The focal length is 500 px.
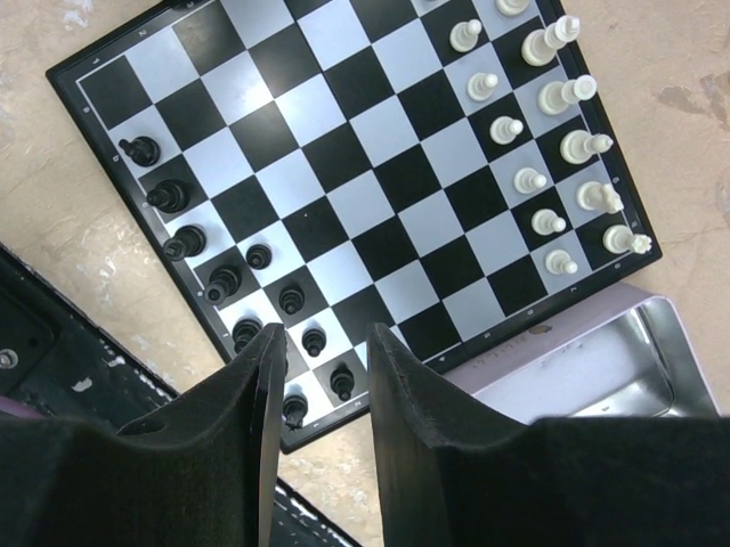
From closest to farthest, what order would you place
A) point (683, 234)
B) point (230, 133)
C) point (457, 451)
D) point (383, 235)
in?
point (457, 451) < point (230, 133) < point (383, 235) < point (683, 234)

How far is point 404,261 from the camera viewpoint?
0.315 m

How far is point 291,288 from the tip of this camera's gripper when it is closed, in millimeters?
164

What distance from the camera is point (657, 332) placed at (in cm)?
34.4

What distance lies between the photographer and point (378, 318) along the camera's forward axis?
32.1 cm

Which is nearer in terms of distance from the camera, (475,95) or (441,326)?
(475,95)

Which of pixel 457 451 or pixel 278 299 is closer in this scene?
pixel 457 451

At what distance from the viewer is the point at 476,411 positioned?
0.266ft

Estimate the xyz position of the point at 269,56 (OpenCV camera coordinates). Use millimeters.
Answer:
(-55, -126, 284)

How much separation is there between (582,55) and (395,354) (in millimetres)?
274

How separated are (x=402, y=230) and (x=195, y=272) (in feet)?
0.431

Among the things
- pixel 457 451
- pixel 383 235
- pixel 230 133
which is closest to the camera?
pixel 457 451

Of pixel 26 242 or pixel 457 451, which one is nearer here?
pixel 457 451

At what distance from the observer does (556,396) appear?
0.361 meters

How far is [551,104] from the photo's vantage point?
301mm

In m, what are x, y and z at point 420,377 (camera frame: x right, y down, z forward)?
(0.011, 0.021, 0.098)

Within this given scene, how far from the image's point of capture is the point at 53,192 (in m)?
0.300

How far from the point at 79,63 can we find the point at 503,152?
0.255 meters

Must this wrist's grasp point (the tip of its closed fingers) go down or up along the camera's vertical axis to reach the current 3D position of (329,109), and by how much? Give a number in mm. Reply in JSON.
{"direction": "up", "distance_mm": 114}

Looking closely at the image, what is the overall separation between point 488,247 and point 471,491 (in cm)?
28.0

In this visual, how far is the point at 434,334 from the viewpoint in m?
0.327

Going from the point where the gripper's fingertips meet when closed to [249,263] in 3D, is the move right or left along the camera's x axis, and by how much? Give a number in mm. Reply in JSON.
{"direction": "left", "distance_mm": 59}

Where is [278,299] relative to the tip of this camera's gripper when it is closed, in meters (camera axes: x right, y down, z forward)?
(-0.043, -0.001, 0.162)

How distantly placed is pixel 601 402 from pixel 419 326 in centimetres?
15.3

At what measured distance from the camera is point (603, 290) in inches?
13.21

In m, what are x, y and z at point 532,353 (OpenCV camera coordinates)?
(0.101, 0.049, 0.308)
